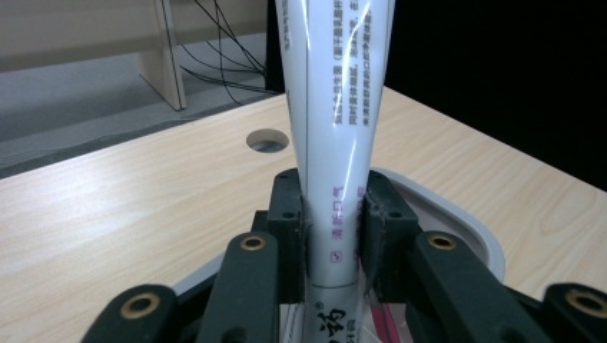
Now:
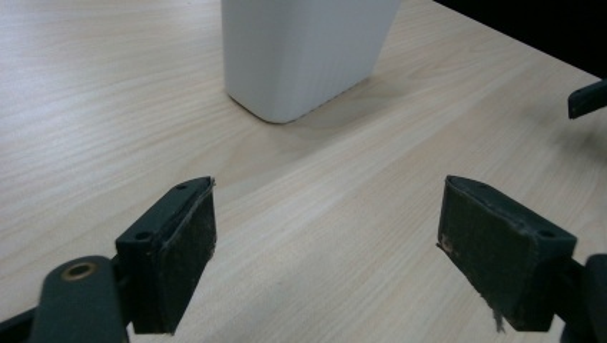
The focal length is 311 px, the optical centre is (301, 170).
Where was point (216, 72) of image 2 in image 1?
out of view
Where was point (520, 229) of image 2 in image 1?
on the gripper
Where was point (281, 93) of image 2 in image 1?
out of view
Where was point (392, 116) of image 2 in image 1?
out of view
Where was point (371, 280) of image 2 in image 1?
out of view
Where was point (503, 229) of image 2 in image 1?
on the gripper
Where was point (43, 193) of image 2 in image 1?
out of view
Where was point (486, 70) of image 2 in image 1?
[574, 267]
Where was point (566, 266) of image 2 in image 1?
on the gripper
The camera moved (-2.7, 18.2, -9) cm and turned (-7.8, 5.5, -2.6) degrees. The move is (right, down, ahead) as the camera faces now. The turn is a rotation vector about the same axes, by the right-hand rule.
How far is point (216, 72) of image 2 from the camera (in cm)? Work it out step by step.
Match in image 1: out of view, so can't triangulate
Depth by eye ≈ 26.6 cm
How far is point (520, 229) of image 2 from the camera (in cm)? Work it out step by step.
Match in image 1: it moves with the camera, so can't triangulate
Depth by eye ≈ 6.8 cm
